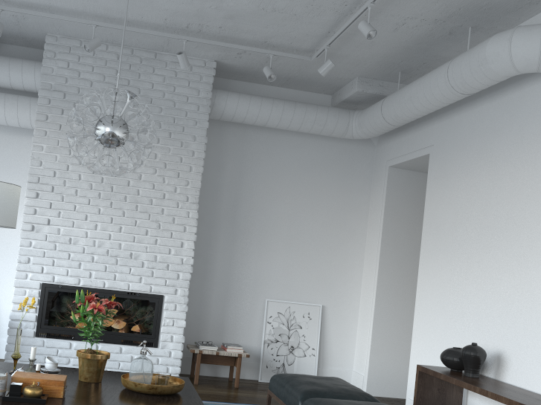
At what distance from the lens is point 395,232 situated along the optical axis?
7147mm

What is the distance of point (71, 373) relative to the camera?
4104mm

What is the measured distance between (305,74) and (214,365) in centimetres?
320

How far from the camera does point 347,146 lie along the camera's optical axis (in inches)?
296

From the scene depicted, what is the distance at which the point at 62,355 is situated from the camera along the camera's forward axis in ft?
19.9

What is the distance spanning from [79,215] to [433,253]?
3.29 metres

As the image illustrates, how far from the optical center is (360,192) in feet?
24.7

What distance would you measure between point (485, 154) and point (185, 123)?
2.82 meters

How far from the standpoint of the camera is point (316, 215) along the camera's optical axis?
7376 millimetres

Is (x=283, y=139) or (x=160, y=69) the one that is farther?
(x=283, y=139)

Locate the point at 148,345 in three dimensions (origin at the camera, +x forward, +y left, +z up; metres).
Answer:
(6.31, 1.19, -1.39)

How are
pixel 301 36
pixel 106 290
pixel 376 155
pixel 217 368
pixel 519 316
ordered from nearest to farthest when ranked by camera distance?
pixel 519 316, pixel 301 36, pixel 106 290, pixel 217 368, pixel 376 155

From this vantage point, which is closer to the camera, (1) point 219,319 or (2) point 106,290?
(2) point 106,290

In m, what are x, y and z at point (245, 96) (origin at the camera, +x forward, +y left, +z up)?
(6.83, 0.26, 1.09)

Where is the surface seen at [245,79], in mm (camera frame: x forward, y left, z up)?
(7197, 269, 1333)

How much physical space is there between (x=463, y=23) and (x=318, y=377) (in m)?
2.88

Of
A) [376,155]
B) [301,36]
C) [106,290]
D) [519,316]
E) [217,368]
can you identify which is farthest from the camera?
[376,155]

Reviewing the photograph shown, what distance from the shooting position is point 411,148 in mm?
6668

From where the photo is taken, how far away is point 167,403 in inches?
141

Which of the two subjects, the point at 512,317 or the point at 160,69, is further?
the point at 160,69

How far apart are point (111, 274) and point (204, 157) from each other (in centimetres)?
146

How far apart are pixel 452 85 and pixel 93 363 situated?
3308 mm

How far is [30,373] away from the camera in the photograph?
11.4 feet
